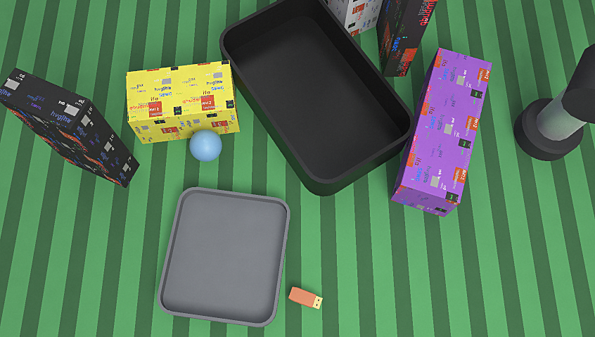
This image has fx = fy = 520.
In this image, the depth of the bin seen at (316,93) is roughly 732 mm.
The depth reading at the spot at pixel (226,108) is 644 mm.
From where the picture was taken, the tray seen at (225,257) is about 650 mm away.
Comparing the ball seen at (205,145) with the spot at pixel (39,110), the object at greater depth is the ball seen at (205,145).
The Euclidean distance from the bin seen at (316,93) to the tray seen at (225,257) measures 262 mm.
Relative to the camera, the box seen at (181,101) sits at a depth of 646 mm.
